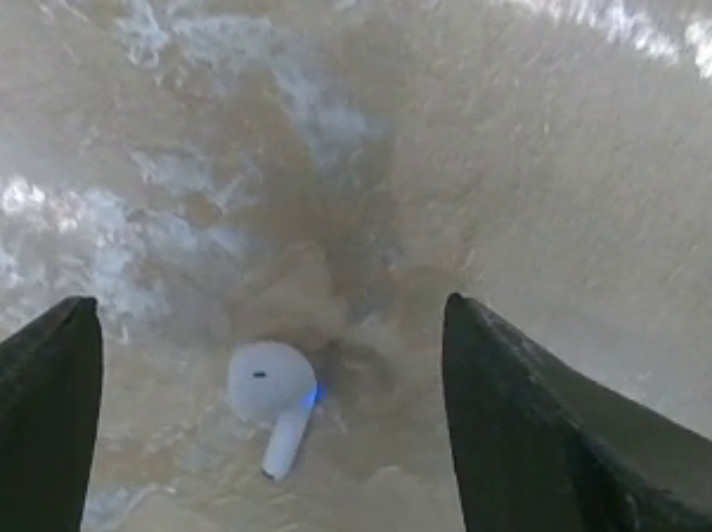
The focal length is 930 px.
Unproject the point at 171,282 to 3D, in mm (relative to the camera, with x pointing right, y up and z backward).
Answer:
(-40, -3, -198)

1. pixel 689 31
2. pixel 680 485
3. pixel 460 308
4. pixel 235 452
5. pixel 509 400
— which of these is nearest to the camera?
pixel 680 485

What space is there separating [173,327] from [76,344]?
76 millimetres

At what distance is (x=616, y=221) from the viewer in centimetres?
19.2

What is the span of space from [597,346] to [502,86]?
0.057 m

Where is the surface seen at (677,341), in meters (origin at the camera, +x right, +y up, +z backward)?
(0.065, -0.015, -0.198)

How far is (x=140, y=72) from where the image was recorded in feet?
0.614

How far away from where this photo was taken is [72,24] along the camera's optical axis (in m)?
0.185

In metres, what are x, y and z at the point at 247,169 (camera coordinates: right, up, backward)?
(-0.023, 0.020, -0.191)

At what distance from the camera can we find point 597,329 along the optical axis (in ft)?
0.648

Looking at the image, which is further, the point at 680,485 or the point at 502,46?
the point at 502,46

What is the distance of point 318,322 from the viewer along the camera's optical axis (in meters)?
0.199

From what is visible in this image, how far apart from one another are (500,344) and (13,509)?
0.061 metres

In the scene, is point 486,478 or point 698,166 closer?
point 486,478

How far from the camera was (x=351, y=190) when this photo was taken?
0.630 ft

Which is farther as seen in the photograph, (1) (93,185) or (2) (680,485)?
(1) (93,185)

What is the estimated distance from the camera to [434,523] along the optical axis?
20.9 centimetres

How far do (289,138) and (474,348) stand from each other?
7.9cm

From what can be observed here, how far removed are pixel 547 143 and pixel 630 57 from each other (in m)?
0.023

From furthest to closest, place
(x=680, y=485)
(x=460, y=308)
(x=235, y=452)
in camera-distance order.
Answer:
(x=235, y=452) → (x=460, y=308) → (x=680, y=485)

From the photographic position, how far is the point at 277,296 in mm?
198

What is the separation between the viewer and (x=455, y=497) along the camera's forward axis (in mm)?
208

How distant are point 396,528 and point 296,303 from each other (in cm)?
5.5
